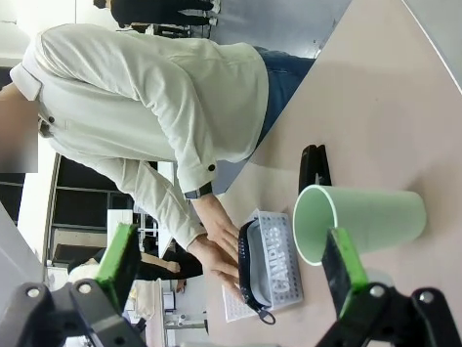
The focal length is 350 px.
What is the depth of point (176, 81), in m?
0.766
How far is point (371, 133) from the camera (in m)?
0.498
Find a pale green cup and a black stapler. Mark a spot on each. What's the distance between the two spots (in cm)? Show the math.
Pale green cup: pixel (357, 223), depth ≈ 32.8 cm
Black stapler: pixel (315, 166), depth ≈ 59.0 cm
Gap in the image plane ≈ 4.3 cm
Depth gap = 59.0 − 32.8 = 26.2 cm
Total distance = √(gap in the image plane² + depth gap²) = √(4.3² + 26.2²) = 26.6 cm
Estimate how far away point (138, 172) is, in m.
0.985
